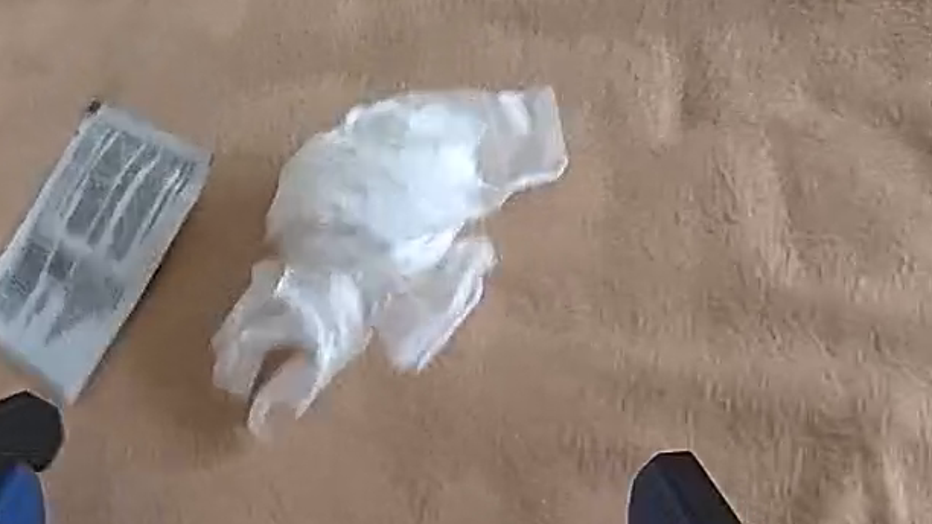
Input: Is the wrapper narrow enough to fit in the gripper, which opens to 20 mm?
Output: Nope
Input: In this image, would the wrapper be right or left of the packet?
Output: Right
